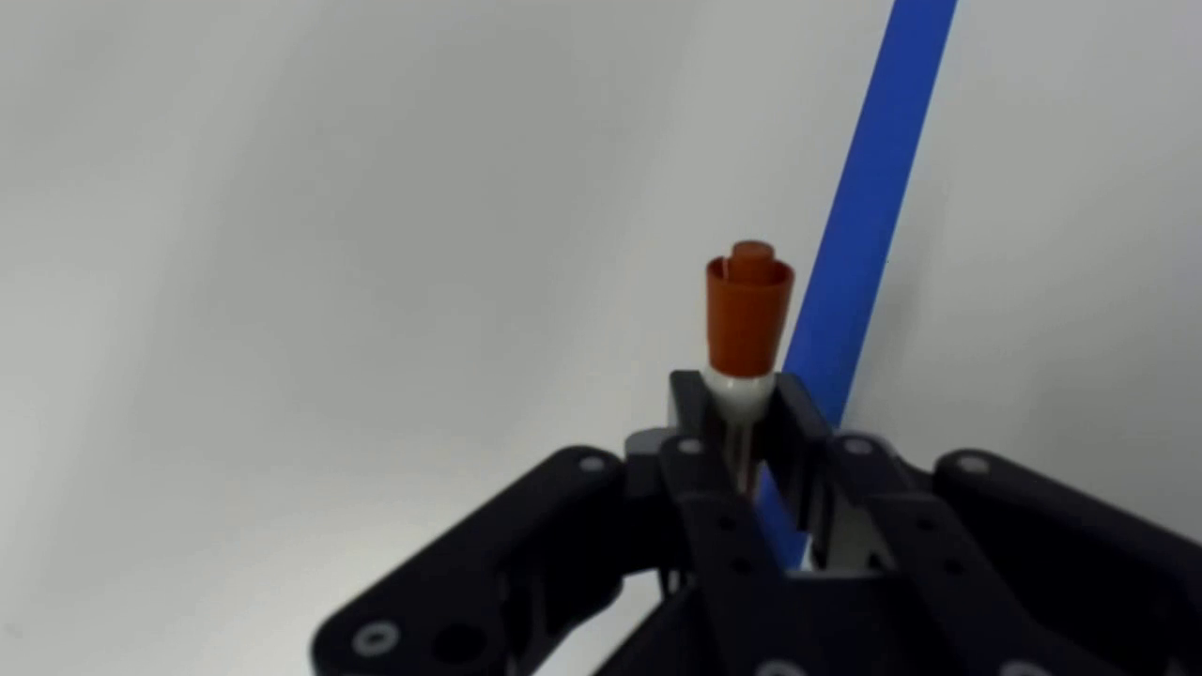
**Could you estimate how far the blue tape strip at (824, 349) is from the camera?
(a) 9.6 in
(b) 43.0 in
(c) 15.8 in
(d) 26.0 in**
(a)

